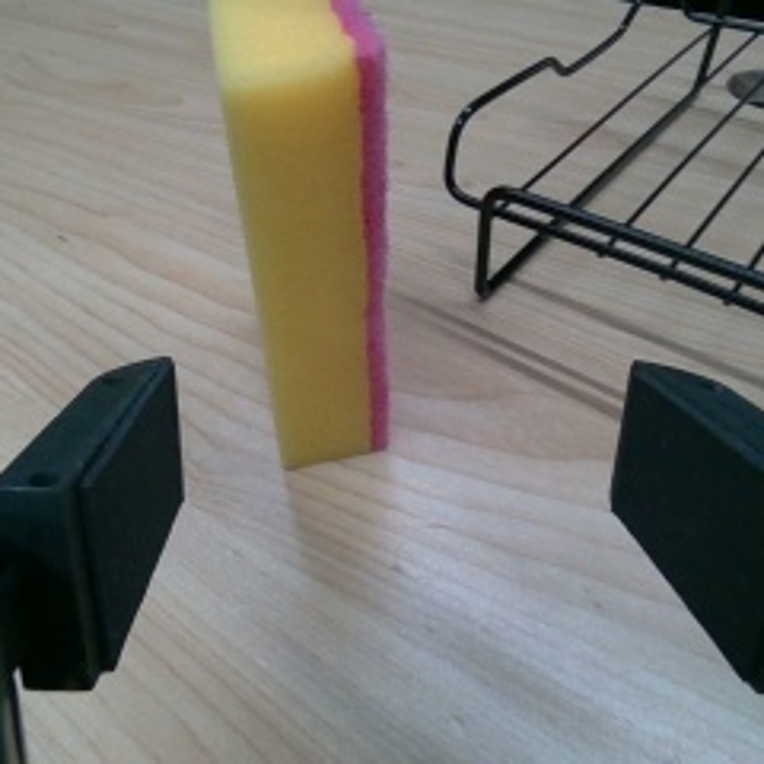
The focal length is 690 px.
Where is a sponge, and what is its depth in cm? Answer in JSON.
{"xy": [300, 49], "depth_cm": 11.9}
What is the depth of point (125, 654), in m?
0.16
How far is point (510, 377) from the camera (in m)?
0.21
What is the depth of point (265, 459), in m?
0.20
